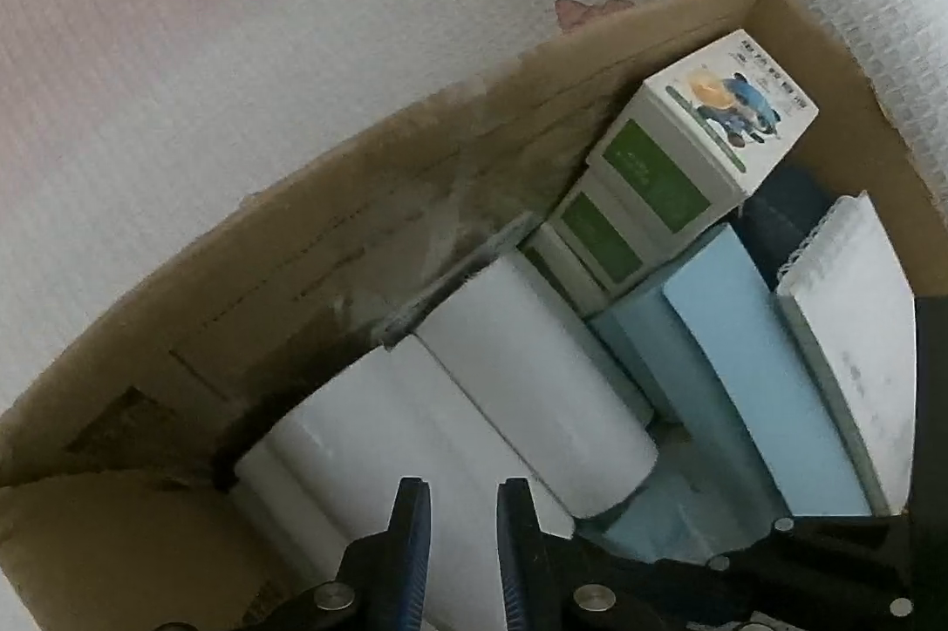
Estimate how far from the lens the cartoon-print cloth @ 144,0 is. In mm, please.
Depth: 230 mm.
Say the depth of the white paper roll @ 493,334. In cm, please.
Looks like 19.0 cm.
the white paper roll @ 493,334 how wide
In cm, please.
The white paper roll @ 493,334: about 4.4 cm.
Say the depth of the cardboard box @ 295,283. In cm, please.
Roughly 11.5 cm from the viewpoint.
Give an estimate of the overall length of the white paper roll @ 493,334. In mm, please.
I'd say 101 mm.
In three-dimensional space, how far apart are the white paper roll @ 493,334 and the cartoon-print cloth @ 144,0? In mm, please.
Roughly 301 mm.
